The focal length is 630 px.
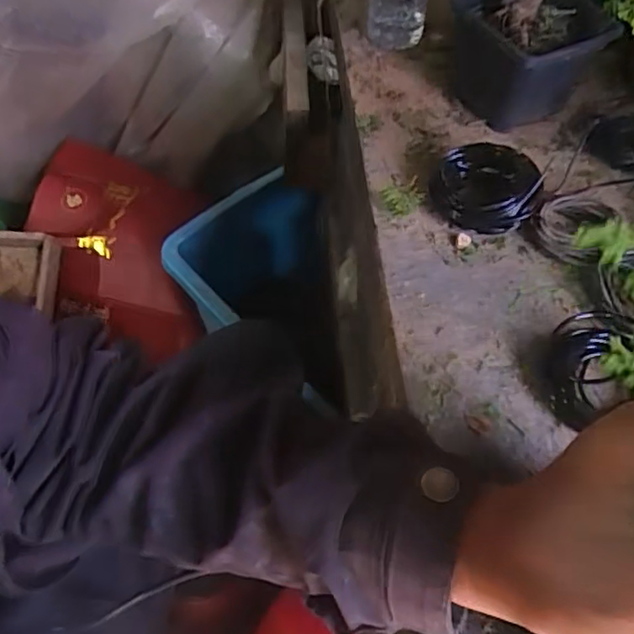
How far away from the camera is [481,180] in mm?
534

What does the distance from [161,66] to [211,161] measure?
6.99 inches

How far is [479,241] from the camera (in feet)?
1.690

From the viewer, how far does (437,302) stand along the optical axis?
47.5 centimetres

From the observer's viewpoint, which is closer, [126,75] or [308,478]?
[308,478]

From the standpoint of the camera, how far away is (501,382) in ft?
1.429

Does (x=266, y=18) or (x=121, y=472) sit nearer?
(x=121, y=472)

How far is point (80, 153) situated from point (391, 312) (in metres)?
0.774

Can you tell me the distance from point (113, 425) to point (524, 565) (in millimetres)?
196

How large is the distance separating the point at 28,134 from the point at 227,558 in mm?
904

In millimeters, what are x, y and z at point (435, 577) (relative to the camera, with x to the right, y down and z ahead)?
(45, 99, 238)

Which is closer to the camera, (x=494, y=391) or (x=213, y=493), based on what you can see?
(x=213, y=493)

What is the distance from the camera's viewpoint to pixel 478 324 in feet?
1.523

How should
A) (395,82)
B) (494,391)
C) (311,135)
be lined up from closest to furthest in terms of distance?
(494,391)
(395,82)
(311,135)

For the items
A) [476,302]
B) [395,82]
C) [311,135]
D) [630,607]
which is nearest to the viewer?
[630,607]

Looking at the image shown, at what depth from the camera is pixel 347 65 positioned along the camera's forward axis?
0.659m

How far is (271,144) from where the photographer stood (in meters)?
1.027

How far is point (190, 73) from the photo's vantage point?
948 millimetres

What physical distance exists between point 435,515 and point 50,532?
19.6cm

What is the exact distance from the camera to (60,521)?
12.38 inches

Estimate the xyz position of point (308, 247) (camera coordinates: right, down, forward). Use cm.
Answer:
(-1.4, -11.1, 100.3)

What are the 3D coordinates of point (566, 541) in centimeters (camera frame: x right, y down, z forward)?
(7.9, 7.1, 19.9)

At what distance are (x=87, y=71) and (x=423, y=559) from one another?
0.890 meters
